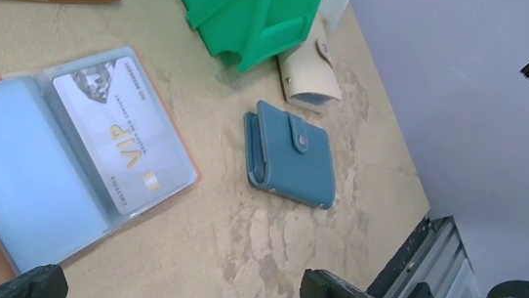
Q: Is the card holder at pixel 290,170 at a distance of less than 30 cm from the tips of the gripper fingers?
A: yes
Q: Robot, how far are your fingertips from the white VIP card at pixel 138,153? No need to be exact. Reply in plain English.
A: Distance is 12 cm.
